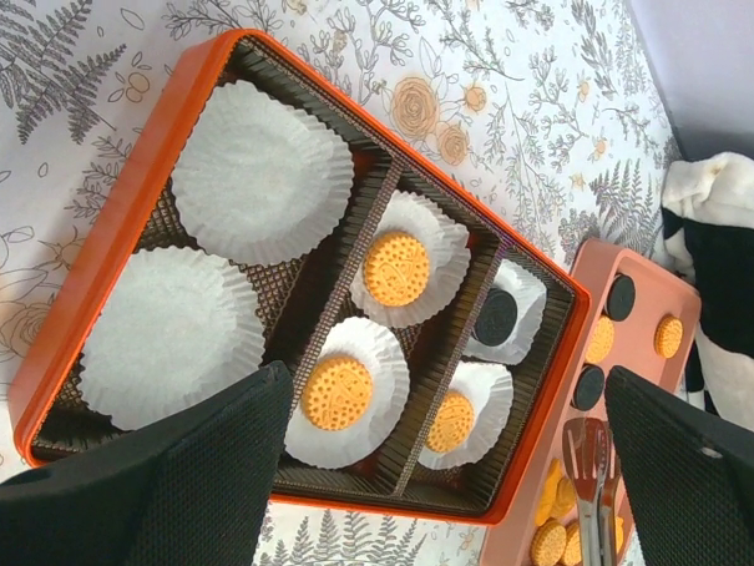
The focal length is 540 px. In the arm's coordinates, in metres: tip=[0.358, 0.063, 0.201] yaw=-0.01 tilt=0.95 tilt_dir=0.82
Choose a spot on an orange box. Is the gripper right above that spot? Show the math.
Orange box: at (101, 249)
Spot straight below the gripper: (220, 285)
Error right in the image ≈ -0.052 m
Error up in the image ≈ 0.024 m
Image right, in the arm's axes = (cos(yaw), sin(yaw)) = (cos(-0.01), sin(-0.01)) = (1.000, -0.010)
Image up, in the arm's axes = (-sin(yaw), cos(yaw)) = (0.010, 1.000)
Move = error right × image right + error up × image up = -0.052 × (1.000, -0.010) + 0.024 × (0.010, 1.000) = (-0.052, 0.025) m
Goal = tip + move = (0.358, 0.063) + (-0.052, 0.025) = (0.306, 0.088) m
Length of the move = √((-0.052)² + 0.025²) = 0.058 m
Lined up (within 0.02 m)? 0.058 ≥ 0.02, so no
